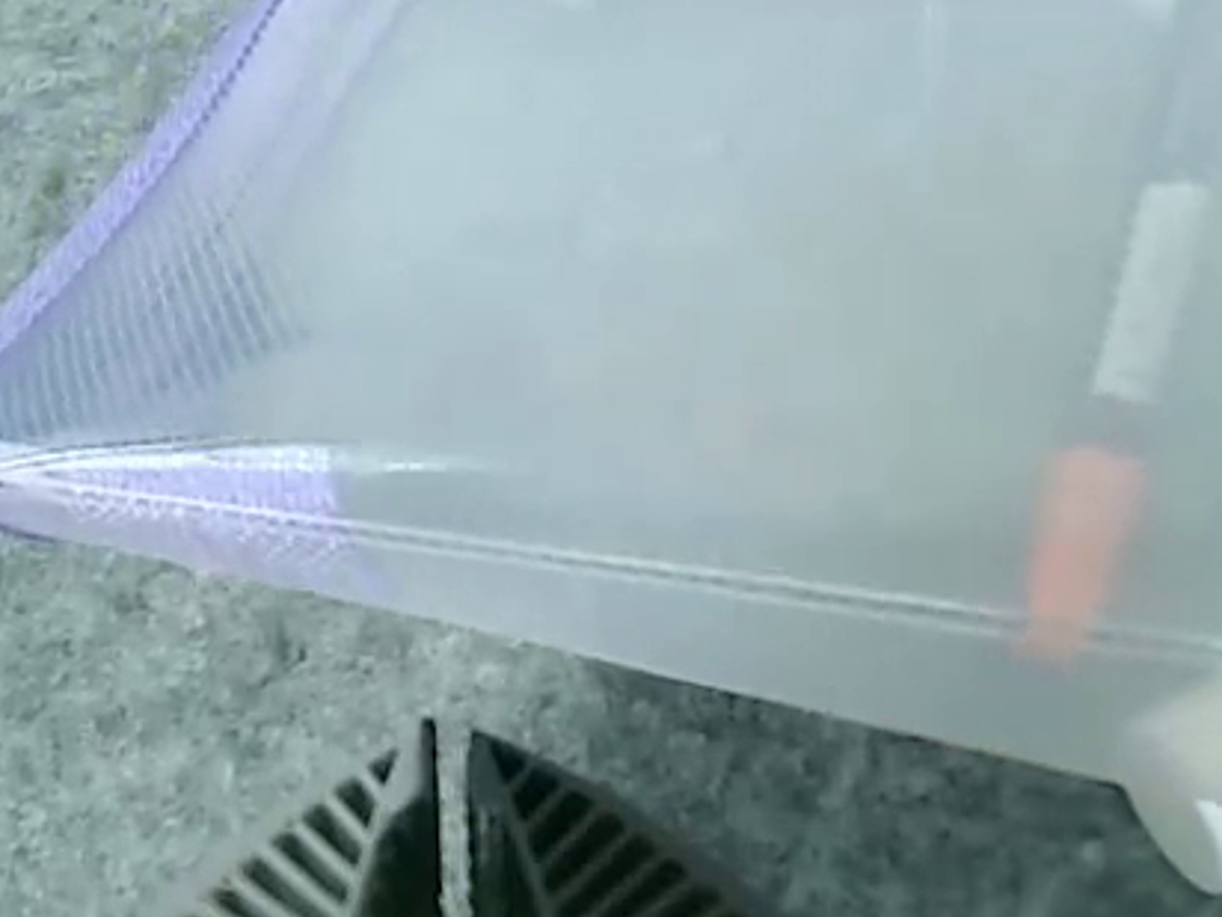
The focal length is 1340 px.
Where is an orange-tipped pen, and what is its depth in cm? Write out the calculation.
Location: (1081, 529)
Edge pixels: (1051, 653), (1102, 449)
Size in the image = sqrt((1102 - 1051)**2 + (653 - 449)**2) = 210 px
True size ~ 2.6 cm
Distance = focal length * true size / size in the image = 1340 * 2.6 / 210 = 16.6 cm
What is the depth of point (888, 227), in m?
0.18
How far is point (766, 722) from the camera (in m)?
0.17
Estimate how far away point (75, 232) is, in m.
0.21
